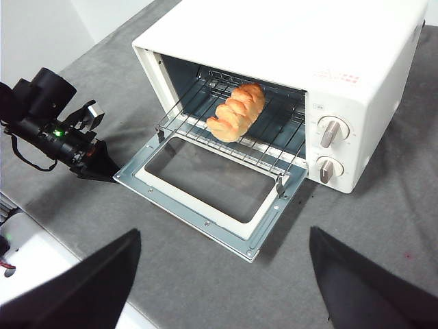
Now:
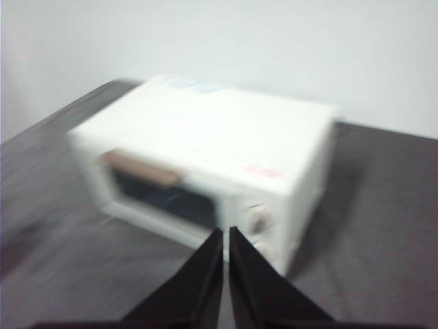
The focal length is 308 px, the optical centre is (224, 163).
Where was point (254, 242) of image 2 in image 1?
[321, 156]
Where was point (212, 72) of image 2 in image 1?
out of view
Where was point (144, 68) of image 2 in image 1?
out of view
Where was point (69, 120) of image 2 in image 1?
[124, 42]
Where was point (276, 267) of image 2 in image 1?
[346, 182]
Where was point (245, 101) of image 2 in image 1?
out of view
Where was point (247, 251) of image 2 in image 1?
on the gripper
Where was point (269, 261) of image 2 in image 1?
[338, 176]
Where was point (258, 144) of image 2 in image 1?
[333, 46]
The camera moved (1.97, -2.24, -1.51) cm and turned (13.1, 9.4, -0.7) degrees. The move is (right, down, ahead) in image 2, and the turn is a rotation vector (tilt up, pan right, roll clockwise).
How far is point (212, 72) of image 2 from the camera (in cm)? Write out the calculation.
Same point in image 1: out of view, so can't triangulate
Depth by eye ≈ 88.1 cm
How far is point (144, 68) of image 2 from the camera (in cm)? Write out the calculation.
Same point in image 1: out of view, so can't triangulate
Depth by eye ≈ 99.4 cm
